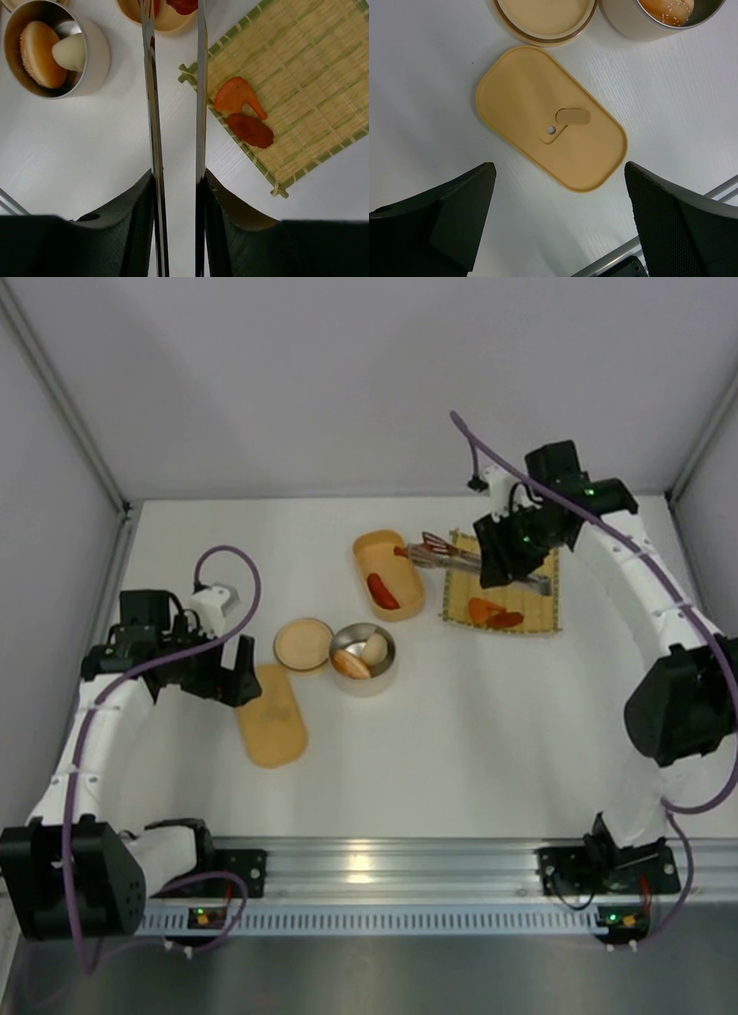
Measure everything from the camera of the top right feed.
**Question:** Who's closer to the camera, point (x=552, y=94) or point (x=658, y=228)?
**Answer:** point (x=658, y=228)

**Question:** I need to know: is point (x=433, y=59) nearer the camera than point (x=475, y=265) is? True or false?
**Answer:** true

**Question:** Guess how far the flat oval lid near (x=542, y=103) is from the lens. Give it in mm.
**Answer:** 254 mm

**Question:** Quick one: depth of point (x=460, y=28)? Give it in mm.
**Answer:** 226 mm

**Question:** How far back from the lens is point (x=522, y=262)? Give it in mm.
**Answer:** 289 mm

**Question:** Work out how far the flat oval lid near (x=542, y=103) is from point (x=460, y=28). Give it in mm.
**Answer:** 113 mm

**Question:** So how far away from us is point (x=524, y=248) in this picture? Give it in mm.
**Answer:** 286 mm

